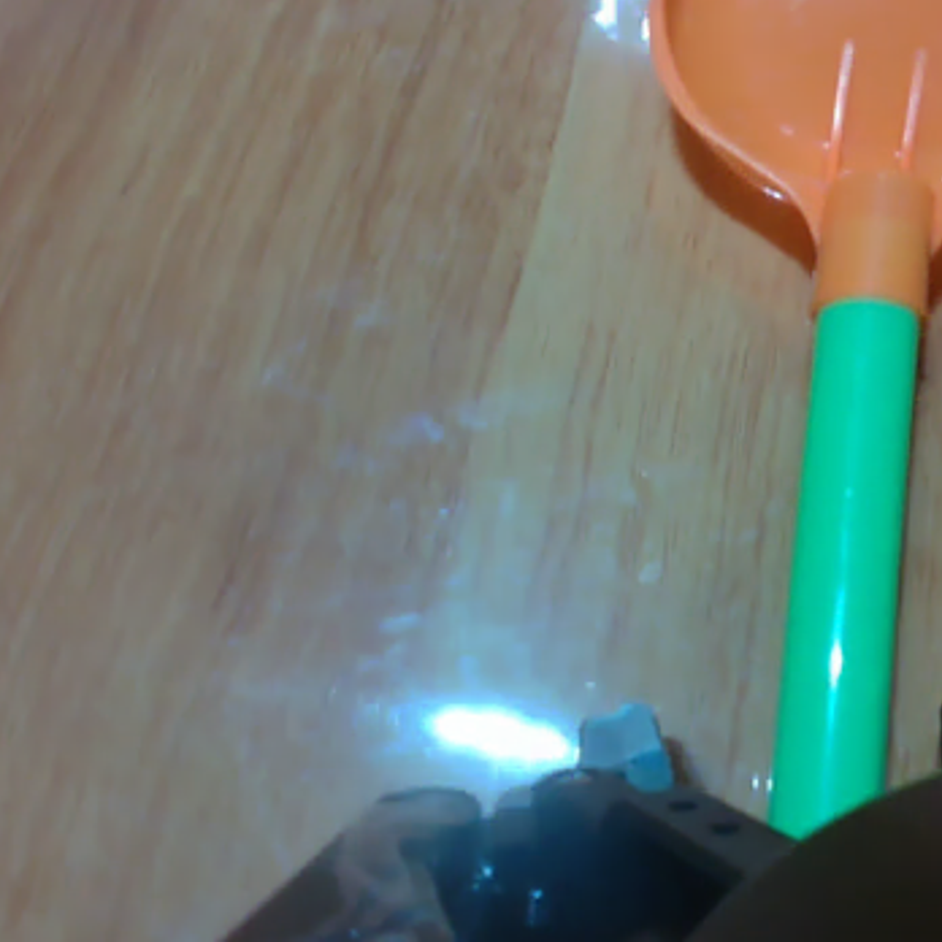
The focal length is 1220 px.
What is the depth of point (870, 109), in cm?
26.1
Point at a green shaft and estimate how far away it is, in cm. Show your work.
Location: (840, 629)
Opposite edges: (793, 564), (901, 573)
Span in the image = √((901 - 793)² + (573 - 564)²) = 108 px
True span ≈ 1.9 cm
Distance from the camera = focal length × true span / span in the image = 1220 × 1.9 / 108 = 21.5 cm
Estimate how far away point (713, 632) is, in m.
0.242
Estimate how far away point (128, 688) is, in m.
0.246
